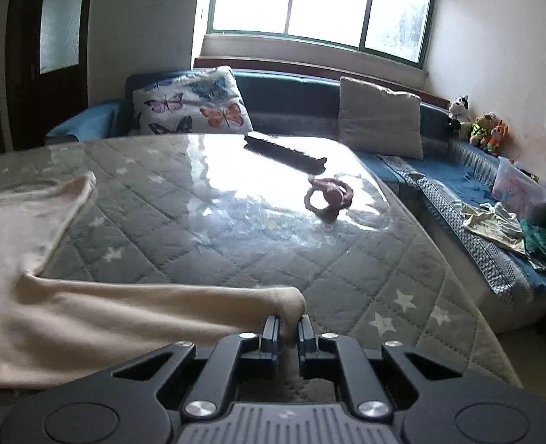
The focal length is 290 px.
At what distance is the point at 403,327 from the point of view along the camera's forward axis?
21.1 cm

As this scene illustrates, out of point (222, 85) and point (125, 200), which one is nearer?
point (125, 200)

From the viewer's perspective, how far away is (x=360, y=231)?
0.326m

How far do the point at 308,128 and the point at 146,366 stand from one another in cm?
189.6

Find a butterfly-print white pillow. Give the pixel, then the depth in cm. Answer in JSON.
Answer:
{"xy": [192, 104], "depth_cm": 146.2}

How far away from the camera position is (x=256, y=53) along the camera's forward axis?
2.214m

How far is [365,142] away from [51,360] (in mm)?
1871

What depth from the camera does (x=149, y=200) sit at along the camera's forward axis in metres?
0.342

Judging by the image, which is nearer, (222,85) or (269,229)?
(269,229)

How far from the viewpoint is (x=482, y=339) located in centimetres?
19.9

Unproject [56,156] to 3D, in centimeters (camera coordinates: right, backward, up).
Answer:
(-44.0, -47.0, 14.5)

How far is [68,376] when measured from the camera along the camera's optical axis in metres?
0.124

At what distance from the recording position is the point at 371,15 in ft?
7.141

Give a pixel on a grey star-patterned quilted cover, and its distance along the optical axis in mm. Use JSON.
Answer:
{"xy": [216, 231], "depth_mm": 299}

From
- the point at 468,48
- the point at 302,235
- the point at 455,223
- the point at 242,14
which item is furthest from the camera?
the point at 242,14

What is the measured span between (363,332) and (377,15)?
3.004m

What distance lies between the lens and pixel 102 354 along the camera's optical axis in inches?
5.39

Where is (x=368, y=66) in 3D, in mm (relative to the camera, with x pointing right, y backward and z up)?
(846, -2337, 1449)

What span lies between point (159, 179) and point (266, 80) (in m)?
1.550
